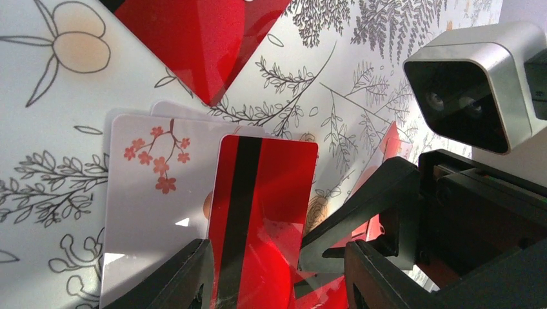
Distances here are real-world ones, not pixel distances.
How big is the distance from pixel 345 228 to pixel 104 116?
0.382 ft

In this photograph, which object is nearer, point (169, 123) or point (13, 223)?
point (13, 223)

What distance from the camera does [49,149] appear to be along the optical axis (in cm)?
6.2

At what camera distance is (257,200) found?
112mm

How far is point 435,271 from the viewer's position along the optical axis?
151 millimetres

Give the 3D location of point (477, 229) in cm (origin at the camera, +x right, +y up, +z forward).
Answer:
(8.7, -3.2, 11.8)

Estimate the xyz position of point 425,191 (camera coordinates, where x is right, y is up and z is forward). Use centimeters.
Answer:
(8.4, -2.1, 15.4)

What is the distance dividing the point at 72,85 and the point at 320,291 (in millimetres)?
165

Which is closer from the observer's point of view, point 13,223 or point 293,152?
point 13,223

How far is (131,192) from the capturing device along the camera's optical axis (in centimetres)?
7.7

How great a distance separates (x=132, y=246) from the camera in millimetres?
80

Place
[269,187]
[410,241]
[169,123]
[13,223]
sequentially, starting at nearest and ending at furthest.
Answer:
[13,223]
[169,123]
[269,187]
[410,241]

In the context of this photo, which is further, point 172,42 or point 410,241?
point 410,241

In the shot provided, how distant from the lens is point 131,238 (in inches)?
3.14

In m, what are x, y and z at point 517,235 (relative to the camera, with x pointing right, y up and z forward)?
(0.088, -0.030, 0.100)

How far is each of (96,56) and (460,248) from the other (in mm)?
165

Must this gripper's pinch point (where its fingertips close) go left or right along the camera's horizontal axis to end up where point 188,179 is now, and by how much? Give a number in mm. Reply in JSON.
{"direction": "left", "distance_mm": 29}

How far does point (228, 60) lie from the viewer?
0.091m

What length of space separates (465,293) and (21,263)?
4.64 inches

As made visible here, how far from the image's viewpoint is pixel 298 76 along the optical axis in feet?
0.383

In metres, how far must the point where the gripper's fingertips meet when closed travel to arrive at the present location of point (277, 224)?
0.029

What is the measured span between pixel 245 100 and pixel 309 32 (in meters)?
0.044

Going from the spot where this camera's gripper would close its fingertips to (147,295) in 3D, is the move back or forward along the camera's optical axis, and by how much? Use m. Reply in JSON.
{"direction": "back", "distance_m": 0.038}

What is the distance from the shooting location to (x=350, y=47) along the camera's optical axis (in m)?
0.141

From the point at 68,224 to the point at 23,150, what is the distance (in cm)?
2.0

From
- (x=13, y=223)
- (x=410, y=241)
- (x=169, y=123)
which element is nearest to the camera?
(x=13, y=223)

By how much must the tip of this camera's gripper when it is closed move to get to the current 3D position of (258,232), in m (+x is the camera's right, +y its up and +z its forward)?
(-0.009, 0.002, 0.021)
